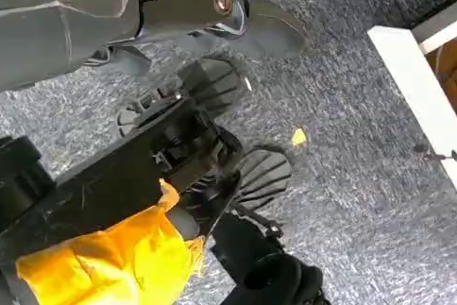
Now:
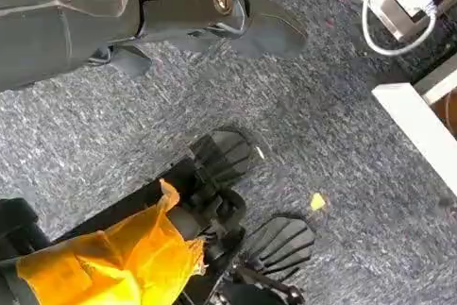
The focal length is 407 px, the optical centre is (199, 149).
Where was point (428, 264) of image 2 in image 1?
[392, 202]
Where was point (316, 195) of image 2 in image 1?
[298, 131]
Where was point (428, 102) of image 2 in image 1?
[424, 51]
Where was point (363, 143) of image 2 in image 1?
[350, 83]
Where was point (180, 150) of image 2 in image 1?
[167, 75]
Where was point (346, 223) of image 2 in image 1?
[323, 159]
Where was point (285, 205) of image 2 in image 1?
[267, 138]
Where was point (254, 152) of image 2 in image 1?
[242, 83]
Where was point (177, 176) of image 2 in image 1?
[180, 117]
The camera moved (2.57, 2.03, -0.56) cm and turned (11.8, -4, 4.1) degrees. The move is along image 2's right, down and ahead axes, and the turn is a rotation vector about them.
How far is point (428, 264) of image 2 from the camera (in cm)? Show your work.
Same point in image 1: (392, 202)
Lens distortion: small
With the camera's turn undone = (392, 202) rotated by (-11.8, 4, -4.1) degrees = (445, 278)
Shift in x = 445 - 428 = 17 px
Pixels from centre = 445 - 199 = 246 px
Depth = (focal length * move right - pixels from centre * move ahead) / shift = (407 * 2.57 - 246 * (-0.56)) / 17 = (1045.99 - (-137.76)) / 17 = 1183.75 / 17 = 69.6 cm
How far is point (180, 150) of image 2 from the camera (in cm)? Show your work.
Same point in image 1: (167, 75)
Lens distortion: small
With the camera's turn undone = (167, 75) rotated by (-11.8, 4, -4.1) degrees = (194, 161)
Shift in x = 194 - 180 = 14 px
Pixels from centre = 194 - 199 = -5 px
Depth = (focal length * move right - pixels from centre * move ahead) / shift = (407 * 2.57 - (-5) * (-0.56)) / 14 = (1045.99 - 2.8) / 14 = 1043.19 / 14 = 74.5 cm
